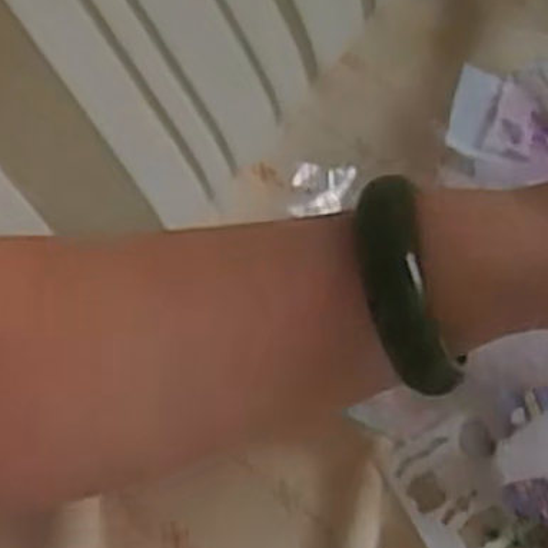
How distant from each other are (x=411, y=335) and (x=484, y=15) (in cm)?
23.1

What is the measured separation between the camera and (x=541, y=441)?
0.417m

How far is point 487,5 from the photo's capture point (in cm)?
50.1

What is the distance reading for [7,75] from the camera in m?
0.372

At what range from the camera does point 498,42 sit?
50.0cm

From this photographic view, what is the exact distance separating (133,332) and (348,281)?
68 mm

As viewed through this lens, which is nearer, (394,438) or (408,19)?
(394,438)

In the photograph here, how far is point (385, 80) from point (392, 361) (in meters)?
0.217

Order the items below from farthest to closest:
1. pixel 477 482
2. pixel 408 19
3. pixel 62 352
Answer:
pixel 408 19 > pixel 477 482 > pixel 62 352

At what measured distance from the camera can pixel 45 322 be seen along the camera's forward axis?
334 mm

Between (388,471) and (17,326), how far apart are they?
0.173 metres

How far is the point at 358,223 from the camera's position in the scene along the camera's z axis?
332 millimetres

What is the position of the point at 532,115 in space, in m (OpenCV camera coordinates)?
(0.125, -0.077, 0.496)

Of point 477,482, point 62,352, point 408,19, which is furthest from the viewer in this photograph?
point 408,19

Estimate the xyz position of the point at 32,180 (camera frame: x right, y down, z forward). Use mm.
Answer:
(-85, -33, 392)

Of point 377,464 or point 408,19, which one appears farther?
point 408,19

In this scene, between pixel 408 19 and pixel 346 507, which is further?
pixel 408 19

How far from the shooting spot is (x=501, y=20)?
50.1 cm

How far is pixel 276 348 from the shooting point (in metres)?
0.338

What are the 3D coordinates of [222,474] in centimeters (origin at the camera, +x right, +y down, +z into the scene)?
(-2.1, 8.3, 44.6)

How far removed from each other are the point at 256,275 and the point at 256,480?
138 millimetres

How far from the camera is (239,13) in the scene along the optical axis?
0.433 m
